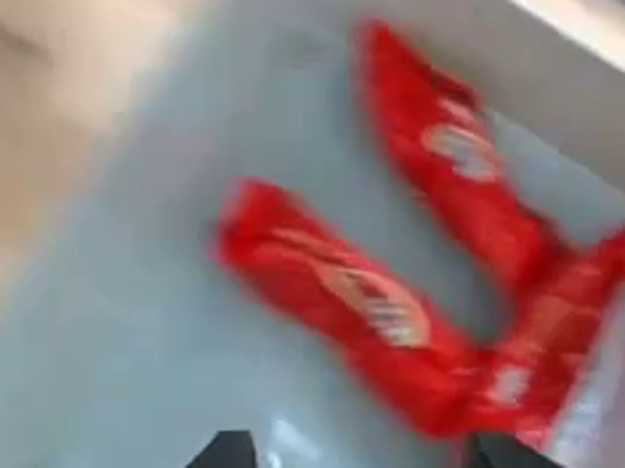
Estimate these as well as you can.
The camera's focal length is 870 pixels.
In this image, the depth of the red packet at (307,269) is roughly 23.4 cm.
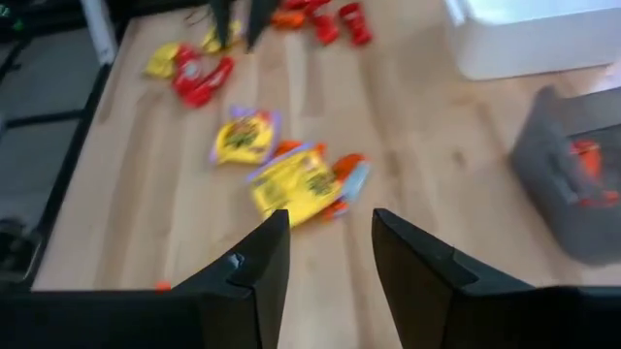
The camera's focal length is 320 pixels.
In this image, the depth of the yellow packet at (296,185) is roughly 30.3 cm.
